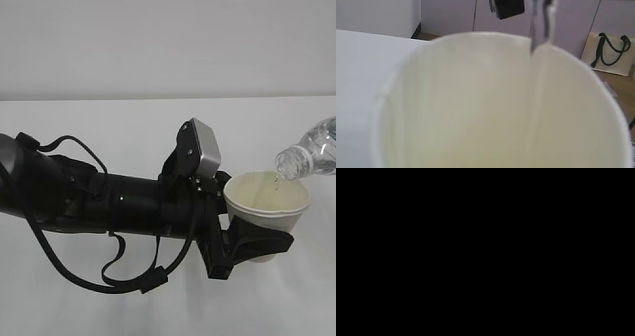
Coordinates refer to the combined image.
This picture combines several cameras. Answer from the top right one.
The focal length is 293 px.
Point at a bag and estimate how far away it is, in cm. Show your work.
Pixel: (608, 53)
Edge pixels: (605, 71), (613, 35)
Apparent size = √((613 - 605)² + (71 - 35)²) = 37 px
Actual size ≈ 27.3 cm
Depth = focal length · actual size / apparent size = 293 · 27.3 / 37 = 216.2 cm
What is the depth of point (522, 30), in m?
2.168
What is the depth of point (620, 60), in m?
2.168
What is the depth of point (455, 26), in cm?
220.3
